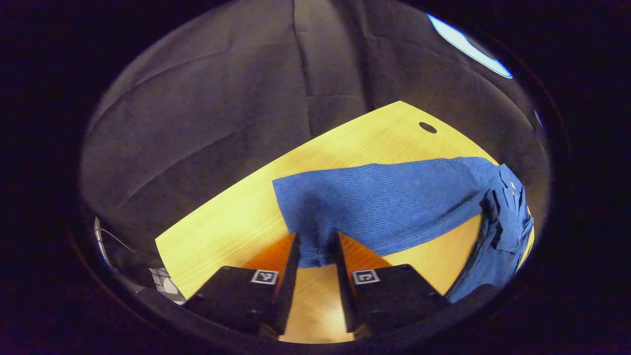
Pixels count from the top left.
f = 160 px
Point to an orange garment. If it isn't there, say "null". null
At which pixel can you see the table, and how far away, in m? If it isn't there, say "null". [236, 222], 0.17 m
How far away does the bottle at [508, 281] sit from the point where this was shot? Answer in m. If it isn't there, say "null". null
